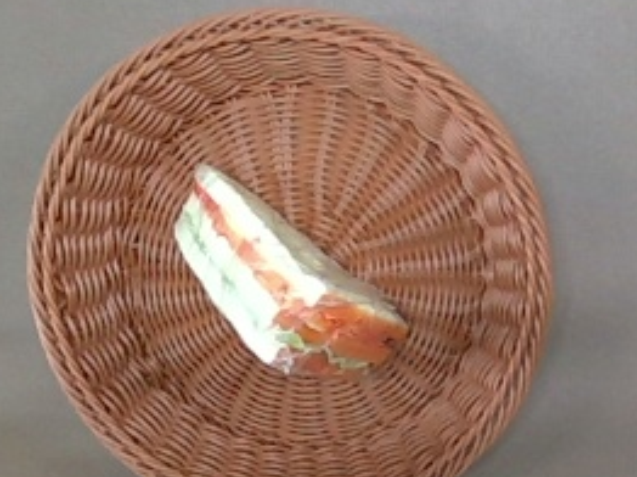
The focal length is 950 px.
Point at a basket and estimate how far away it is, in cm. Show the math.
Location: (317, 108)
Opposite edges: (30, 268), (550, 268)
Span in the image = 550 − 30 = 520 px
Physical span ≈ 29.1 cm
Depth = focal length × physical span ÷ span in the image = 950 × 29.1 ÷ 520 = 53.2 cm
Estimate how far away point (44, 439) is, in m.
0.608
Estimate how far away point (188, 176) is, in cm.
55.3
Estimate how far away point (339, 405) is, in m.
0.586
